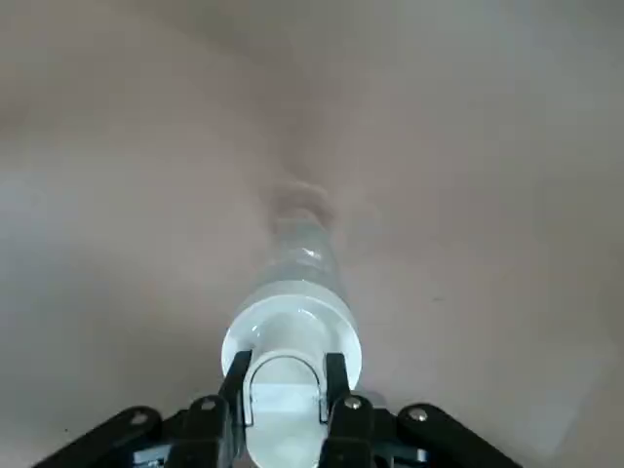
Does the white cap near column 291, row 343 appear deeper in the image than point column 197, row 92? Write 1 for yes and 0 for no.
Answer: 0
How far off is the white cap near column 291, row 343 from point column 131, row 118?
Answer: About 31.8 centimeters, straight-line.
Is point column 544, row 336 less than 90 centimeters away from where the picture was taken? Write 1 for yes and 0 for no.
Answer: 1
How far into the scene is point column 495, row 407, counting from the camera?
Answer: 44.6 centimeters from the camera.
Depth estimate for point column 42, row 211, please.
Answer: I'd say 37.9 centimeters.
